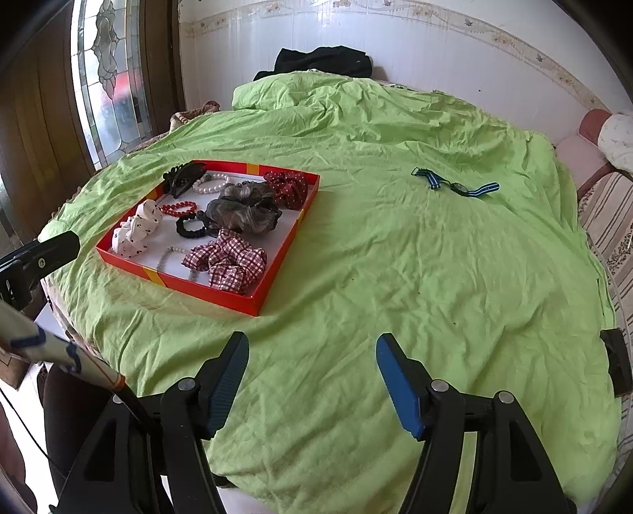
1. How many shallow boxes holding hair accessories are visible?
One
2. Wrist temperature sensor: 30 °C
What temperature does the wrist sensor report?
30 °C
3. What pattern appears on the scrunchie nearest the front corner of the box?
It has a red and white checked pattern.
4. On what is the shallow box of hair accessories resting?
On a green cloth
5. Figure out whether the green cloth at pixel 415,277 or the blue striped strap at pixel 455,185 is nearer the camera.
The green cloth
